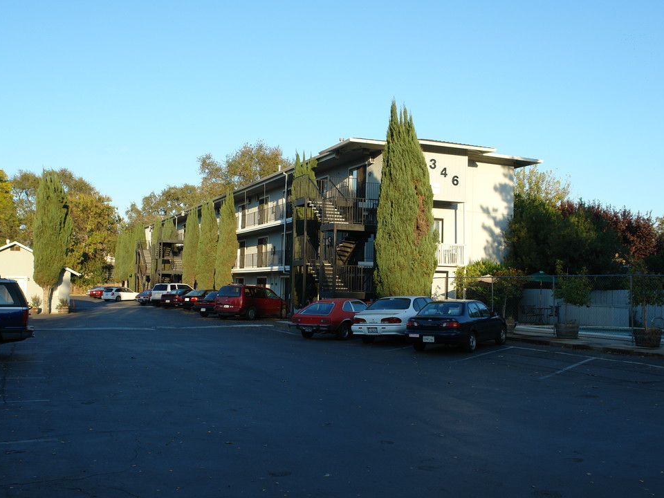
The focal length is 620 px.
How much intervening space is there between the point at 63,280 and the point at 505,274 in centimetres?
2704

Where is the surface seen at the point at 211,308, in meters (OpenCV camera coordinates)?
(-6.52, 3.23, 33.37)

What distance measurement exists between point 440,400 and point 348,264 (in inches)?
885

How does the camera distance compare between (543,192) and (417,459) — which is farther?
(543,192)

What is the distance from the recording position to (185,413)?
8535mm

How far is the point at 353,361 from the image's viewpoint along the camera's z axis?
15.0 metres

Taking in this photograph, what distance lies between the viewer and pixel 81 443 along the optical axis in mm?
6836

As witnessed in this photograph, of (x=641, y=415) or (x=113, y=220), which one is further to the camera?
(x=113, y=220)

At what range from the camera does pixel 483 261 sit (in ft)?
109

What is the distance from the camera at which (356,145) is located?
3119cm

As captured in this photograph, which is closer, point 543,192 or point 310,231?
point 310,231

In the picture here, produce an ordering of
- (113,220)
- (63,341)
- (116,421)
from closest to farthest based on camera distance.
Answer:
(116,421) → (63,341) → (113,220)

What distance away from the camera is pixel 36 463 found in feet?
19.8

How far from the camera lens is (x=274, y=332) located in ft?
79.5

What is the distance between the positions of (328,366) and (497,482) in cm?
832

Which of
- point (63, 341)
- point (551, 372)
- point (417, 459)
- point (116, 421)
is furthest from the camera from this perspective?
point (63, 341)

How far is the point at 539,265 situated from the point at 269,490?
2948 cm

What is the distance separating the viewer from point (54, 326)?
2599cm

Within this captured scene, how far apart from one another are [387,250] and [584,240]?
36.0 feet

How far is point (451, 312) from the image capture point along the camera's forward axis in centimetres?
1719

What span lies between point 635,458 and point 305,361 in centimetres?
901

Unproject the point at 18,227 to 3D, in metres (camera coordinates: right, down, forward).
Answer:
(-35.91, -2.42, 70.52)

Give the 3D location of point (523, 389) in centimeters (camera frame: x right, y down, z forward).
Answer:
(344, 251, 1114)
